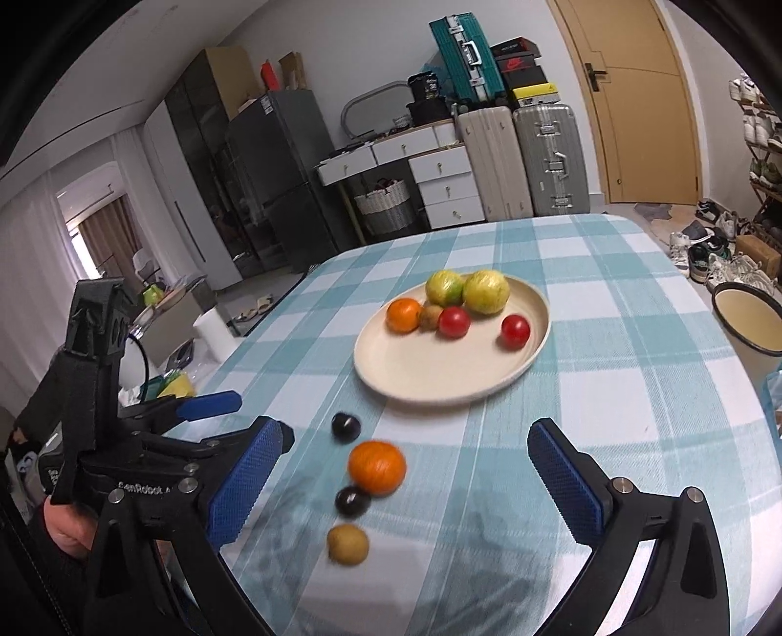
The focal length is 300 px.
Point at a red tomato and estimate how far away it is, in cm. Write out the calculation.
Location: (454, 321)
Edge pixels: (448, 337), (459, 307)
Span in pixels = √((459 − 448)² + (337 − 307)²) = 32 px
Real span ≈ 3.1 cm
Depth = focal length × real span / span in pixels = 300 × 3.1 / 32 = 29.1 cm
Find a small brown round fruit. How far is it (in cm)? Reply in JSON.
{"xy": [346, 542], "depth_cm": 14.7}
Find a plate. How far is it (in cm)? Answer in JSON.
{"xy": [419, 367], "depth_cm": 28.7}
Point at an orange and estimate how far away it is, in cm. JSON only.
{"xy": [376, 465], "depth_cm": 17.9}
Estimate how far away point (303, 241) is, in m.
2.113
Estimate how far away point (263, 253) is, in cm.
247.9
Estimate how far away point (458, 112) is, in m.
1.312
